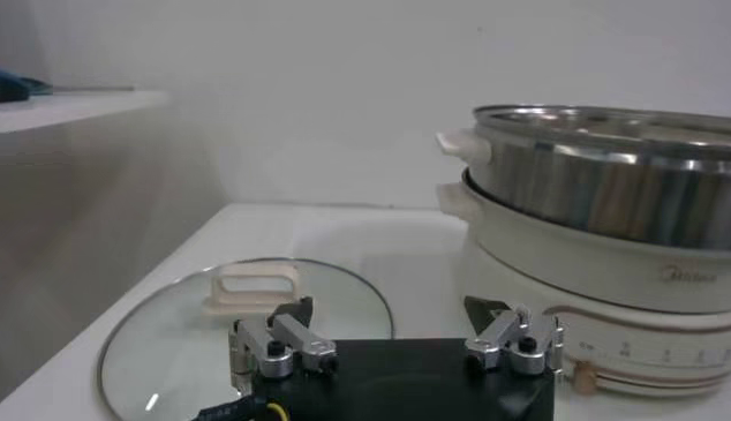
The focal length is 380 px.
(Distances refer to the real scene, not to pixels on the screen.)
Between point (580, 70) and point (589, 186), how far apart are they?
0.478 metres

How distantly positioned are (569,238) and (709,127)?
28.6 cm

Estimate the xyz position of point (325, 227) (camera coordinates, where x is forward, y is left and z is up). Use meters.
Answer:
(0.671, 0.070, -0.031)

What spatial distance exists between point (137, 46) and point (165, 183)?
0.259 m

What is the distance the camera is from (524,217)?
321 millimetres

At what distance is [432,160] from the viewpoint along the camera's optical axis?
72.6cm

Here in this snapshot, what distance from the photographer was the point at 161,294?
456 mm

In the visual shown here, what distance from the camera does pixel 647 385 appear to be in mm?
307

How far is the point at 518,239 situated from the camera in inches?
13.19

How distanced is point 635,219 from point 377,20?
1.742 ft

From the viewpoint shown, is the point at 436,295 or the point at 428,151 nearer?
the point at 436,295

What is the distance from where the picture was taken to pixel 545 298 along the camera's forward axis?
32.5 cm

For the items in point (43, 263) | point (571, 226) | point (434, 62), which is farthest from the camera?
point (43, 263)

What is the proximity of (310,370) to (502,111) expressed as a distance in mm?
409

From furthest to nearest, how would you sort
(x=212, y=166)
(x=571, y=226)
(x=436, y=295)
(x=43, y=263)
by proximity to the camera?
1. (x=43, y=263)
2. (x=212, y=166)
3. (x=436, y=295)
4. (x=571, y=226)

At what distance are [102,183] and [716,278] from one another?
96.4 centimetres

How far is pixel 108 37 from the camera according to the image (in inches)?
27.14

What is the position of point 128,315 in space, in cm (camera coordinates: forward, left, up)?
(41.2, 26.0, -11.5)

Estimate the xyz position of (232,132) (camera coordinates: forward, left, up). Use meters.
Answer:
(0.735, 0.256, 0.151)

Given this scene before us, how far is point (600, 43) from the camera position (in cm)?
63.6

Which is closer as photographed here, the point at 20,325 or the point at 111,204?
the point at 111,204

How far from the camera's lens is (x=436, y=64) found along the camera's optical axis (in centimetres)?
66.7

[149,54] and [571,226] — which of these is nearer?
[571,226]
